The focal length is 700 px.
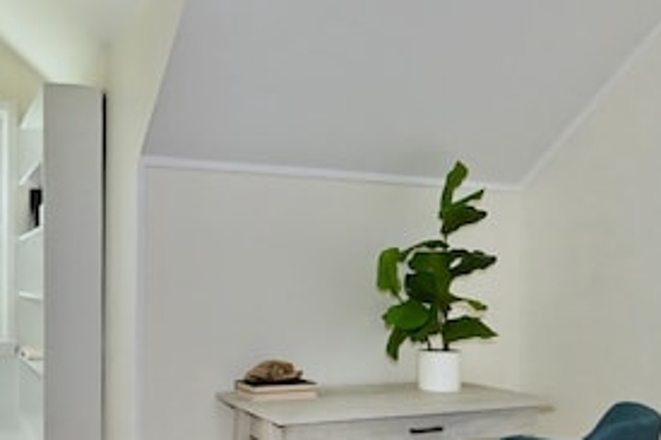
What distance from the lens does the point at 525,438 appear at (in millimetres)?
2498

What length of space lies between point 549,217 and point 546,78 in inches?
25.2

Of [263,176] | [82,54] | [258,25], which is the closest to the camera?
[258,25]

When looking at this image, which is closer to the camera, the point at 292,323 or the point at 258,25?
the point at 258,25

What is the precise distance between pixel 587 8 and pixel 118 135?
1819 millimetres

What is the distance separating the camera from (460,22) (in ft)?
8.72

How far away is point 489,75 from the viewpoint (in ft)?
9.56

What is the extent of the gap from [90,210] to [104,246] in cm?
17

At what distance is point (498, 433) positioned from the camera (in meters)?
2.57

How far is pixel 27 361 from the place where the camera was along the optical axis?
3.29m

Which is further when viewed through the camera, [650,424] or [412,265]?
[412,265]

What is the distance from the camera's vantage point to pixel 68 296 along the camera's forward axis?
288 centimetres

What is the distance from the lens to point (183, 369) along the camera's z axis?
8.50 feet

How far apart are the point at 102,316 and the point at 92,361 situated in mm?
204

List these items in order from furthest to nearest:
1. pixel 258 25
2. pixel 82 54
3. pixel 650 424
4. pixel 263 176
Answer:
pixel 82 54 > pixel 263 176 > pixel 258 25 > pixel 650 424

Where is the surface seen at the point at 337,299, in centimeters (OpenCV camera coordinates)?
(1, 34, 294)

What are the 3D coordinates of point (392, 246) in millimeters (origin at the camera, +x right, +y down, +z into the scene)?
(247, 125, 3083)

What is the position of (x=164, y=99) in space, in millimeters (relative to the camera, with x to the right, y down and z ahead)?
(-586, -409, 2437)

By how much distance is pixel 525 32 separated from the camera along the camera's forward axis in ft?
9.18

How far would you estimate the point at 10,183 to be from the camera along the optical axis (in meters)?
3.74

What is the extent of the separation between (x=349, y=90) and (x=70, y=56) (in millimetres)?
1563

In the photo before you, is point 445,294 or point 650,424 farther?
point 445,294

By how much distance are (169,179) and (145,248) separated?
279 millimetres
